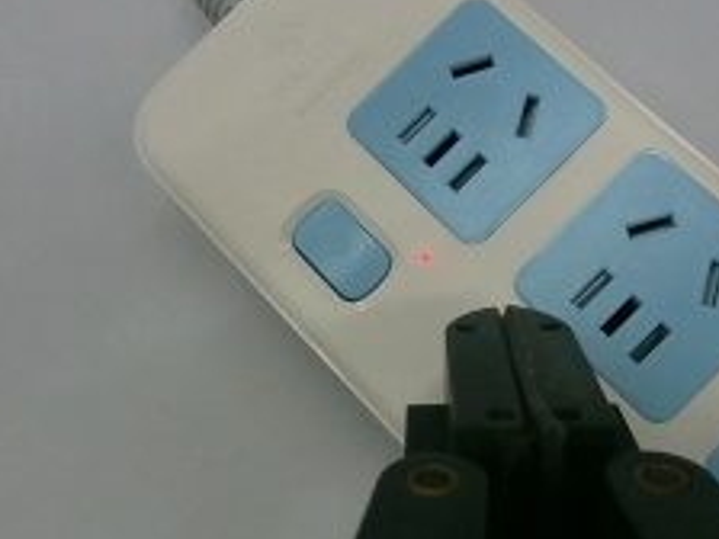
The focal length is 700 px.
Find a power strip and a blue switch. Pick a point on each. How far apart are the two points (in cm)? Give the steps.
Power strip: at (415, 165), depth ≈ 12.2 cm
Blue switch: at (338, 245), depth ≈ 12.2 cm
Offset in the image plane ≈ 1.9 cm
Depth offset = 12.2 - 12.2 = 0.0 cm
Distance = √(offset in the image plane² + depth offset²) = √(1.9² + 0.0²) = 1.9 cm
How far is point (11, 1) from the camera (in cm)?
17.4
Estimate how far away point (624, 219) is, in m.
0.116
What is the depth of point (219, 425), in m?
0.151
